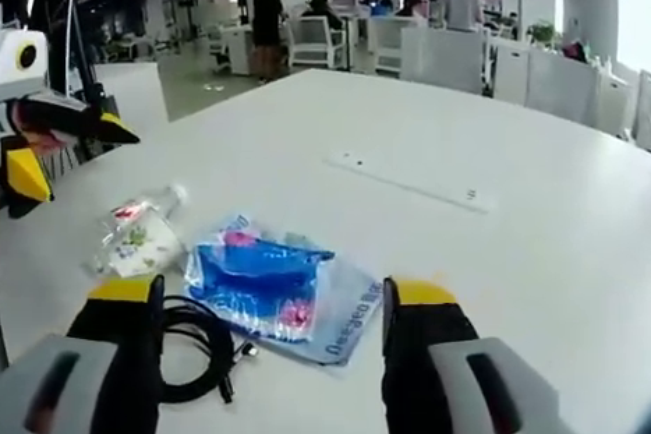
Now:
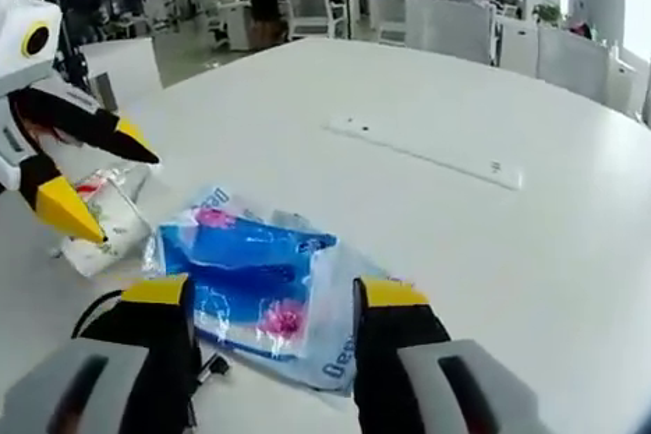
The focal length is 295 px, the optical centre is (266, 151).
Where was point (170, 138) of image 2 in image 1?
[188, 169]
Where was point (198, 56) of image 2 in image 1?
[199, 78]
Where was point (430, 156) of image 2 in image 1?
[414, 186]
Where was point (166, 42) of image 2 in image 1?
[168, 64]
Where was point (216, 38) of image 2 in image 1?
[218, 61]
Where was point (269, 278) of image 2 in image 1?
[284, 283]
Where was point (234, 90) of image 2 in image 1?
[244, 123]
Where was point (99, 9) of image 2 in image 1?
[102, 27]
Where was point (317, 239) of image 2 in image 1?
[319, 254]
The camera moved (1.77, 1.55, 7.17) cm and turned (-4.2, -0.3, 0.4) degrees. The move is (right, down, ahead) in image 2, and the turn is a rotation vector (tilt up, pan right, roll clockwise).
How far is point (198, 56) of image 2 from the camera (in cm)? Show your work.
Same point in image 1: (199, 78)
Lens distortion: small
Corrected for the turn = (199, 78) rotated by (4.2, 0.3, -0.4) degrees = (199, 55)
Parallax in x = 199 - 198 = 1 px, too small to triangulate
Estimated depth ≈ 420.7 cm
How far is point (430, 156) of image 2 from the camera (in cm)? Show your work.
Same point in image 1: (414, 186)
Lens distortion: too large to triangulate
Estimated depth ≈ 33.9 cm
